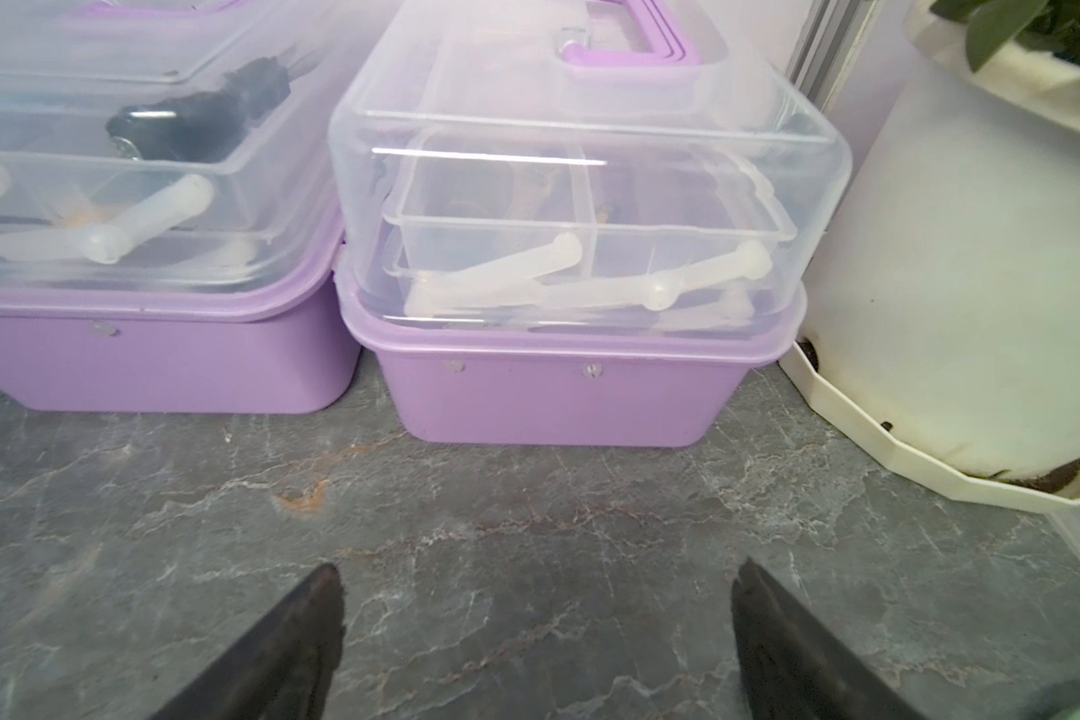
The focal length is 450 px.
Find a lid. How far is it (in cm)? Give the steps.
Pixel: (586, 168)
Edge pixels: (331, 132), (848, 151)
Span in pixels = sqrt((848 - 331)**2 + (151 - 132)**2) = 517 px
Real span ~ 14.1 cm
Depth = focal length * real span / span in pixels = 450 * 14.1 / 517 = 12.3 cm
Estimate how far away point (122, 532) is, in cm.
17.0
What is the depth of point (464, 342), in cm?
14.8
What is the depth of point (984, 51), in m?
0.127
